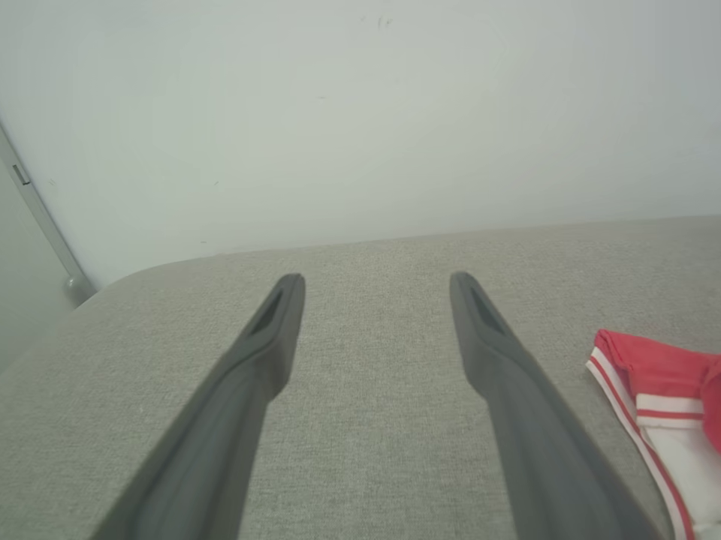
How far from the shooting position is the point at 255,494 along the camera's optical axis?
0.210 m

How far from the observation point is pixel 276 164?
636 millimetres

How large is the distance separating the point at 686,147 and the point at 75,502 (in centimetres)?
85.3

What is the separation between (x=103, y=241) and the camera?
75.6cm

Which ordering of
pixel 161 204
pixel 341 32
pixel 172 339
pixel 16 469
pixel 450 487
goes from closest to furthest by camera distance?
pixel 450 487 → pixel 16 469 → pixel 172 339 → pixel 341 32 → pixel 161 204

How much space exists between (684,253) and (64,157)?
932 millimetres

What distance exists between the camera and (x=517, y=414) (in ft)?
0.213

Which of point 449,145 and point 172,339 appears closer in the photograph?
point 172,339

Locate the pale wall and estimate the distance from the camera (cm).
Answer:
[393, 113], 57.1 cm

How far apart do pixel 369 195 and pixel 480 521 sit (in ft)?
1.757

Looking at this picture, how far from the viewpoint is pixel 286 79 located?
563mm

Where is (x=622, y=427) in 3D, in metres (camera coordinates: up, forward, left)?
(-0.094, 0.203, -0.155)

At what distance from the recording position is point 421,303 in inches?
13.07

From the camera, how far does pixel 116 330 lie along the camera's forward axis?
1.249 ft

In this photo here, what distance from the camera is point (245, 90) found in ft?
1.894

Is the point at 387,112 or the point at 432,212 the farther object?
the point at 432,212

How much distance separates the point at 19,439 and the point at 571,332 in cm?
41.6

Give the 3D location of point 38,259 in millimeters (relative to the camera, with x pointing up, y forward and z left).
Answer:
(21, 716, 601)
